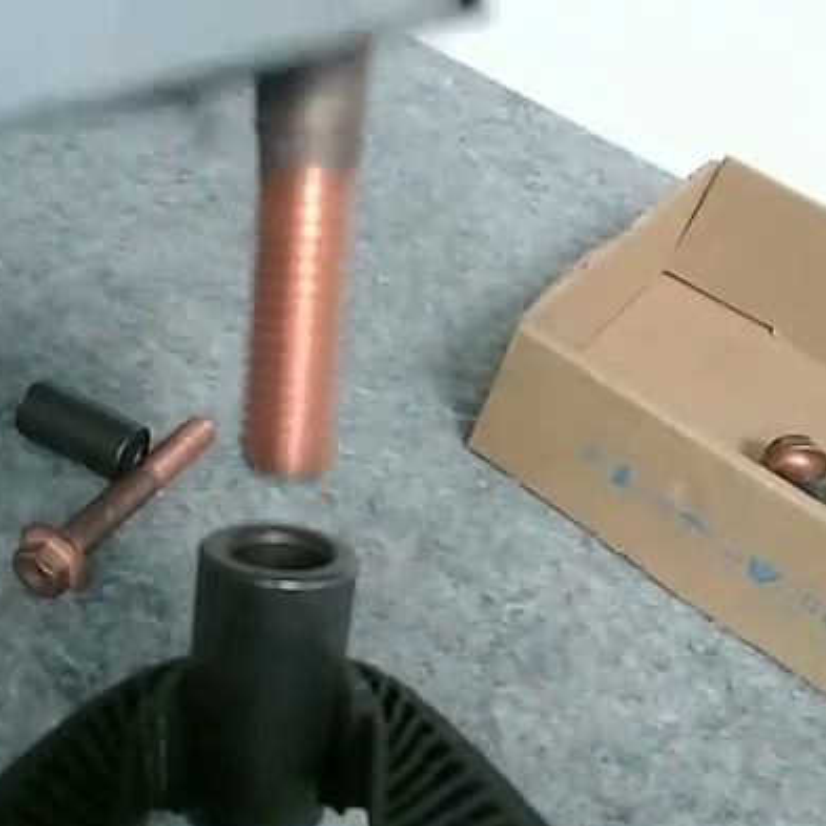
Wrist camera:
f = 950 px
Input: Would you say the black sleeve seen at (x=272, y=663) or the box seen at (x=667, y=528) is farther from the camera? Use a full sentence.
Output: Given the black sleeve seen at (x=272, y=663) and the box seen at (x=667, y=528), the farther one from the lens is the box.
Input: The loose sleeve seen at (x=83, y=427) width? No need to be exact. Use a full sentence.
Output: The span of the loose sleeve seen at (x=83, y=427) from edge to edge is 2cm.
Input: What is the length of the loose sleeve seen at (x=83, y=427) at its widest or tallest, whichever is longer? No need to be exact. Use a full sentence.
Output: The true length of the loose sleeve seen at (x=83, y=427), not its pixel size, is 4cm.
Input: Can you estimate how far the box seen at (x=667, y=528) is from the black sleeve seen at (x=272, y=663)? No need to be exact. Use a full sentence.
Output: Measured in 3D, the distance from the black sleeve seen at (x=272, y=663) to the box seen at (x=667, y=528) is 19cm.
